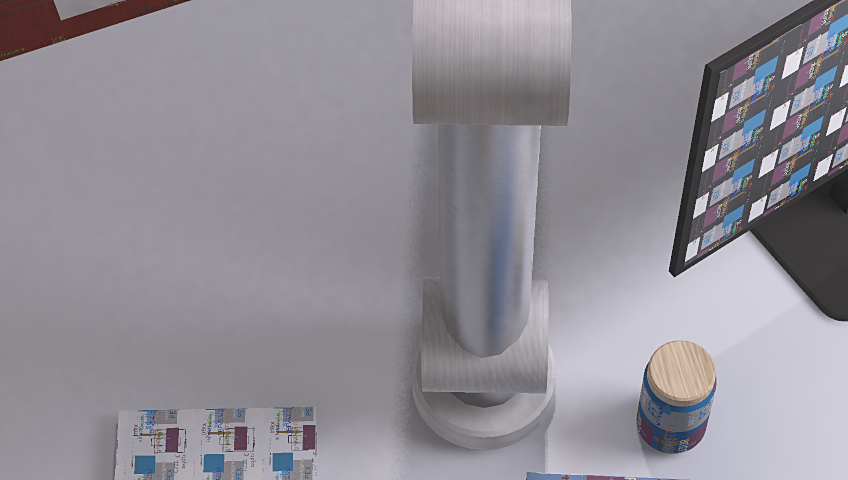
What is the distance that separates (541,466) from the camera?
6.166ft

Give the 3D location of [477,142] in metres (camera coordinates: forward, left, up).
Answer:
(1.503, -0.038, 0.070)

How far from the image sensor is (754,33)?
211.3 cm

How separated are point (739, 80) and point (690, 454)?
1.406 ft

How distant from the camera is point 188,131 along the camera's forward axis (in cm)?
206.4

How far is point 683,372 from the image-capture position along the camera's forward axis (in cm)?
180.1

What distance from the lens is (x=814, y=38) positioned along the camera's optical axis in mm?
1615

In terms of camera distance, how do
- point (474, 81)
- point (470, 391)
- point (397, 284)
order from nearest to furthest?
point (474, 81) → point (470, 391) → point (397, 284)

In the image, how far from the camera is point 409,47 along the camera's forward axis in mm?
2111

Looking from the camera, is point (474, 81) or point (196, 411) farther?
point (196, 411)

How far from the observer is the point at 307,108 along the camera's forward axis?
81.72 inches

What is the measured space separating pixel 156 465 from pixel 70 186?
0.320 metres

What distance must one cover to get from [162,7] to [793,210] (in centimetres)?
117.8

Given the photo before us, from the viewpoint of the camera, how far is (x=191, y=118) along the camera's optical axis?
6.798 ft

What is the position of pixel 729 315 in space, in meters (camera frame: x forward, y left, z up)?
(1.953, -0.285, -0.070)

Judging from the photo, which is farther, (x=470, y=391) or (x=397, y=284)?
(x=397, y=284)

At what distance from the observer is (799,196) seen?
185.6 centimetres

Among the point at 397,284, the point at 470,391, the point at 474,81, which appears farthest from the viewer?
the point at 397,284

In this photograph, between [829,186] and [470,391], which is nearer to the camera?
[470,391]

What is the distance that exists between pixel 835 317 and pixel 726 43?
12.80 inches

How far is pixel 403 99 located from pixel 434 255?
181 millimetres

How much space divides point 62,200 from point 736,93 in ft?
2.387

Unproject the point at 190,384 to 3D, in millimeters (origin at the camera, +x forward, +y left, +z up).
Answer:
(1925, 214, -133)
